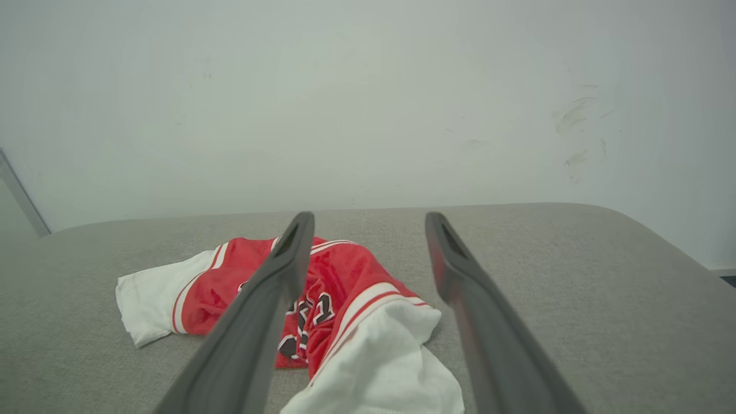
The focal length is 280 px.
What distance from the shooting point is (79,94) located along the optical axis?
0.631m

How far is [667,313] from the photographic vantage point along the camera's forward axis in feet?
0.794

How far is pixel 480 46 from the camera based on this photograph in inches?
20.04

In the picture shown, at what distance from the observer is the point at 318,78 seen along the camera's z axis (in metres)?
0.562

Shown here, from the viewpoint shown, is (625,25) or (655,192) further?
(655,192)

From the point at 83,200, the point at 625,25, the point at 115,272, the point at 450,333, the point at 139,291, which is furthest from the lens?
the point at 83,200

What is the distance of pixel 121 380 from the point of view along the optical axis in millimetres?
226

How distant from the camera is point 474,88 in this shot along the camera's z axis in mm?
540

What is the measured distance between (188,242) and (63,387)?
0.750 feet

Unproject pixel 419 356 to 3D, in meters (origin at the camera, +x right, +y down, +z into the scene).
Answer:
(0.038, 0.109, 0.202)

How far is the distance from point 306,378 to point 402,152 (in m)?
0.479

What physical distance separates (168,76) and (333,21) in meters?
0.381

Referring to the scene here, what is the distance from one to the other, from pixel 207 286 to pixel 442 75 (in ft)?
1.696

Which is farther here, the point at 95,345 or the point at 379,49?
the point at 379,49

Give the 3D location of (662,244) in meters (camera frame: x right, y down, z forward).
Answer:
(0.374, 0.051, 0.339)

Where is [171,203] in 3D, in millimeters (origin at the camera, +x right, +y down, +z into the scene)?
(-516, -4, 729)

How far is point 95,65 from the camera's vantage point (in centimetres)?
60.0

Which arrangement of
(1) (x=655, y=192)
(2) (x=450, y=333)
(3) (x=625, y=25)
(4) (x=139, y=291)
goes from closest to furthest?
(2) (x=450, y=333) < (4) (x=139, y=291) < (3) (x=625, y=25) < (1) (x=655, y=192)

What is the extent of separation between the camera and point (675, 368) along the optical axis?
197mm

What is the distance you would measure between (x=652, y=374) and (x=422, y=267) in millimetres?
203

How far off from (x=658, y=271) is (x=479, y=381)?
374 mm

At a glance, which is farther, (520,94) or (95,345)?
(520,94)

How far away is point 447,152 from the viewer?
596 millimetres
